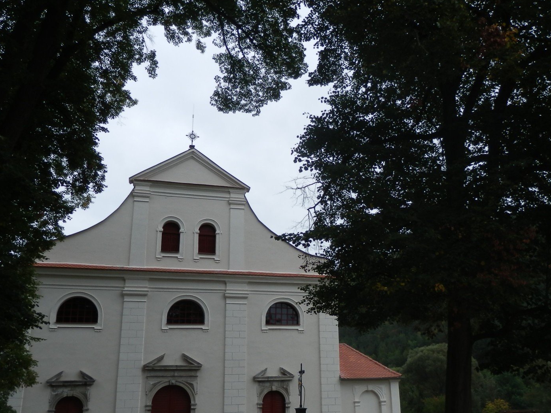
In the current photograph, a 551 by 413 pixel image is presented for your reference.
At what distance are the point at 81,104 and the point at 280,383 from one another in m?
14.5

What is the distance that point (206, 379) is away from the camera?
21.5 m

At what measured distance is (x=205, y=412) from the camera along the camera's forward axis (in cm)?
2109

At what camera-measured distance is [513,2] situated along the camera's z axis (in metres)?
9.62

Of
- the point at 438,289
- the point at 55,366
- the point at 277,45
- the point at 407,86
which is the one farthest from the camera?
the point at 55,366

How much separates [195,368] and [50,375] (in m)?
5.32

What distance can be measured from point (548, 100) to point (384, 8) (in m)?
3.65

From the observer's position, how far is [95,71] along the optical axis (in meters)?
13.7

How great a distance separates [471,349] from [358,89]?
6118 millimetres

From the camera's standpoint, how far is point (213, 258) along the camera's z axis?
23.2m

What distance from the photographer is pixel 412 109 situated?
10.6 meters

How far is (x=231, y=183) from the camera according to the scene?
2452 cm

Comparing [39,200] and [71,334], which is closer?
[39,200]

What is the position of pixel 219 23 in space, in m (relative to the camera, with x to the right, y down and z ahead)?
(-1.35, -4.52, 13.47)

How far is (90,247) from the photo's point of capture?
22.4m

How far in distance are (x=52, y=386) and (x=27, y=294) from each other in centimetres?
1089

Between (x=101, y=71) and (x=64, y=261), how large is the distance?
35.2ft

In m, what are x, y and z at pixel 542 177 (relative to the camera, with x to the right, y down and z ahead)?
(4.94, -0.54, 9.34)

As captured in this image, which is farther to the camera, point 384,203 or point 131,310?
point 131,310

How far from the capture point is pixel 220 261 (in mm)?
23179

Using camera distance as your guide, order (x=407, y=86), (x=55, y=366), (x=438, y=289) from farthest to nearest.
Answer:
(x=55, y=366) > (x=407, y=86) > (x=438, y=289)

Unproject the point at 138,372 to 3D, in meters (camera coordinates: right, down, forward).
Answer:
(-5.39, 6.58, 20.94)
